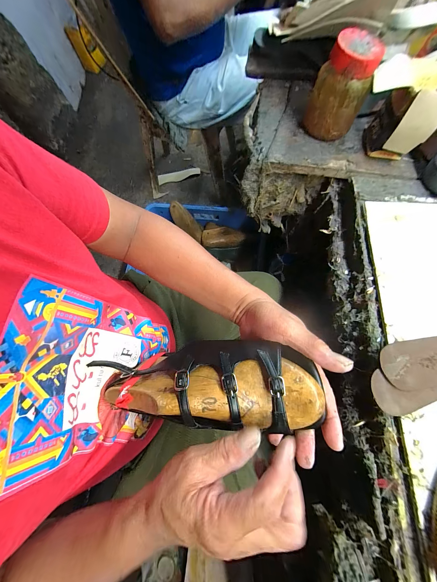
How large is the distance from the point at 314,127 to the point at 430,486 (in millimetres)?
515

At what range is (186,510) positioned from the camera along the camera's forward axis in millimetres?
169

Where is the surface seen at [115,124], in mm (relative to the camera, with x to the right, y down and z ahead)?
(-693, -1115, 1440)

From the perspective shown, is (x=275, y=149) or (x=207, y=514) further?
(x=275, y=149)

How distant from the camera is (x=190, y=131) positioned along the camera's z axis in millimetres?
837

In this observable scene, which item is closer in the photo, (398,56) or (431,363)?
(431,363)

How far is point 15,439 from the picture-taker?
6.76 inches

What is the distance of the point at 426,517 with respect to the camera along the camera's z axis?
0.737 ft

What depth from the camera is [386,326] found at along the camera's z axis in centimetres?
28.2

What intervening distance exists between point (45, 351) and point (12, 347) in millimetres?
32

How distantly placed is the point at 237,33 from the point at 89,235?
3.266 feet

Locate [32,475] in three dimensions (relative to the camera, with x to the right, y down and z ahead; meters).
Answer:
(-0.154, 0.153, 0.177)

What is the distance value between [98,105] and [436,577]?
2.179 metres

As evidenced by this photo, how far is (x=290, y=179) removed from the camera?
42.2 centimetres

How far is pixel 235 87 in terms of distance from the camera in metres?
0.713

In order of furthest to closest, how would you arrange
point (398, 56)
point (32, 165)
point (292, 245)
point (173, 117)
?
point (173, 117)
point (292, 245)
point (398, 56)
point (32, 165)

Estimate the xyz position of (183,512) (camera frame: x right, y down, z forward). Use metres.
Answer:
(-0.028, 0.175, 0.170)

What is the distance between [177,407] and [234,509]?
8.5 centimetres

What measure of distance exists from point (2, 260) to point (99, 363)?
0.144m

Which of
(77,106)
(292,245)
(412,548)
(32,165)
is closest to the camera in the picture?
(32,165)

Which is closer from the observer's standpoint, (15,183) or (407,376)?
(15,183)

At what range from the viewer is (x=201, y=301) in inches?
12.45

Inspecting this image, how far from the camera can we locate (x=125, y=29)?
668mm
